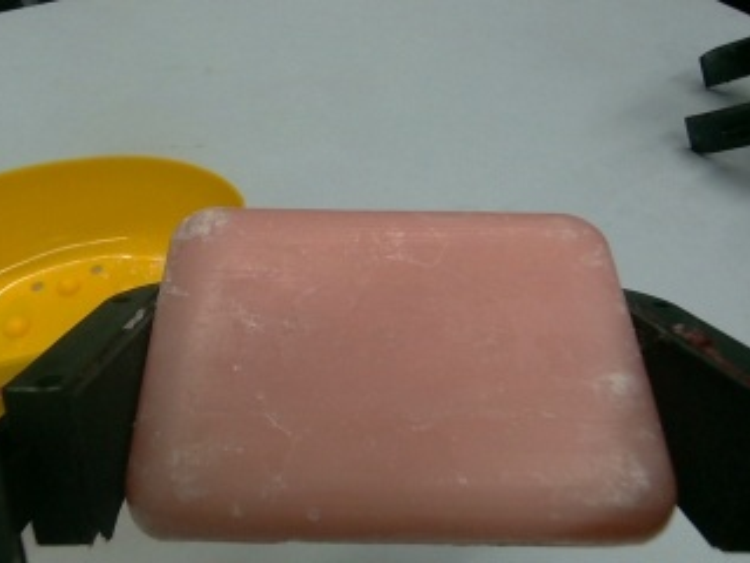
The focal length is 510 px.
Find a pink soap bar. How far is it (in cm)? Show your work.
Pixel: (397, 392)
Edges: (147, 374), (646, 379)
Apparent size = sqrt((646 - 147)**2 + (379 - 374)**2) = 499 px
Physical size ~ 7.2 cm
Distance = focal length * physical size / apparent size = 510 * 7.2 / 499 = 7.4 cm
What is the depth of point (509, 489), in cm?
6.6
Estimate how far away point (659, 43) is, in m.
0.378
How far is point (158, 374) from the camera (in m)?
0.074
